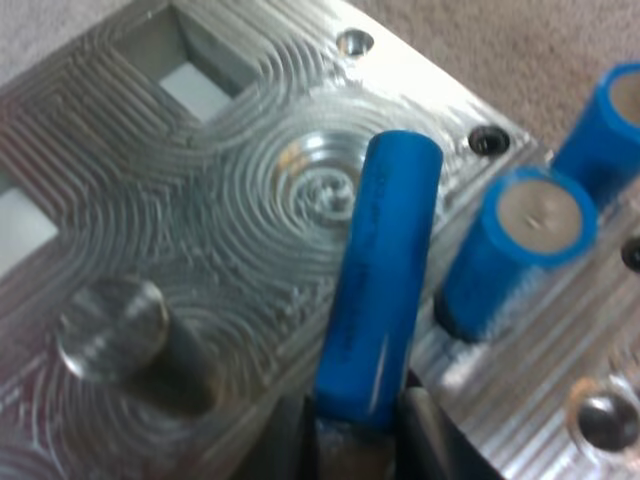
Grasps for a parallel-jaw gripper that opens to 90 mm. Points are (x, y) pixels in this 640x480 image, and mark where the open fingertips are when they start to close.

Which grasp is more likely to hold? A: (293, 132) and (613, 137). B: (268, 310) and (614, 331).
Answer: B

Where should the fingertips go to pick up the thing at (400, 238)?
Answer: [[268, 259], [625, 301]]

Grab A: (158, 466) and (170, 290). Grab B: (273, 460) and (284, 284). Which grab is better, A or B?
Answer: A

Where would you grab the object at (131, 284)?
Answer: [[89, 456], [237, 297]]

